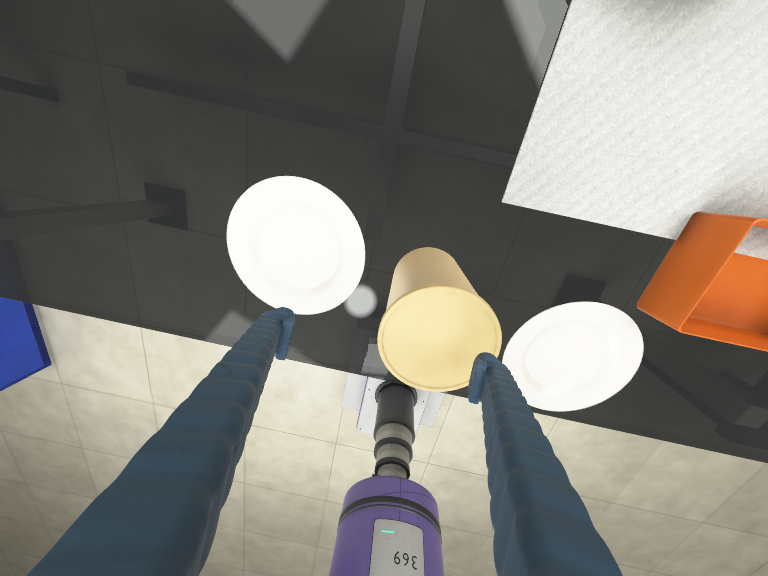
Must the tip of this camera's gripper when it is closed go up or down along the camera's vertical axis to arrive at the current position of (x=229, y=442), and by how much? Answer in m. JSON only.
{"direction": "up", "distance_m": 0.022}

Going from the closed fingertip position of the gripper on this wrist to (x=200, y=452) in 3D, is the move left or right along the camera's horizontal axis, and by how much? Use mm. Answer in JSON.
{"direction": "left", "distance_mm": 46}

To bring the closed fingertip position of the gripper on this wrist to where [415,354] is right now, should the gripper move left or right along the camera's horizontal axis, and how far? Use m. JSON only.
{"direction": "right", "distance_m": 0.041}

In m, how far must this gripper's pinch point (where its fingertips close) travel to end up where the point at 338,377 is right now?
1.366

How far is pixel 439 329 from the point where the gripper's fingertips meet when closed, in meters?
0.073

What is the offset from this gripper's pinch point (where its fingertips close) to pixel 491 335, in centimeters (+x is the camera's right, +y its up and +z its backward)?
(12.6, 1.3, -2.0)

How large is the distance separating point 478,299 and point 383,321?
108 millimetres

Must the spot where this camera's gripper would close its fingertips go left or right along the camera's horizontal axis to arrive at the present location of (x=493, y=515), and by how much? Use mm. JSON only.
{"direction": "right", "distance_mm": 45}

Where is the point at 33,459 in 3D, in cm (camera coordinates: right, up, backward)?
(-265.2, -129.8, -208.1)

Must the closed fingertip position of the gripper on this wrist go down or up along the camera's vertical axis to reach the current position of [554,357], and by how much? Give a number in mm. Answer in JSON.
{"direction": "down", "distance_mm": 74}

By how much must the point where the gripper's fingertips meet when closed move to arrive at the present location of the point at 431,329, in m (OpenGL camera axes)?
(0.058, 0.020, -0.024)

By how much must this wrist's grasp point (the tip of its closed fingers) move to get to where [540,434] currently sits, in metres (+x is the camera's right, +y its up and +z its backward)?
(0.077, -0.002, 0.164)

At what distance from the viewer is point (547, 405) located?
59.2cm

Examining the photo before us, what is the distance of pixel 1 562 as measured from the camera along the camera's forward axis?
9.064 feet

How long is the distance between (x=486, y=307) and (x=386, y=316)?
0.111 meters

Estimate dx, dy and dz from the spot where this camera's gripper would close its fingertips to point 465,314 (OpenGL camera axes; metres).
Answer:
(0.094, 0.038, -0.013)

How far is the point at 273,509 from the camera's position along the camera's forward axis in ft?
6.801

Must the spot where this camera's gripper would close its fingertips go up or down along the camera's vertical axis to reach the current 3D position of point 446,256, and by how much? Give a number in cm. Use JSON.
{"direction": "up", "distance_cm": 12.1}

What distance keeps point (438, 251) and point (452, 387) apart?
9.10 inches

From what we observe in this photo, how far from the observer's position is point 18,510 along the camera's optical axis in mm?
2370
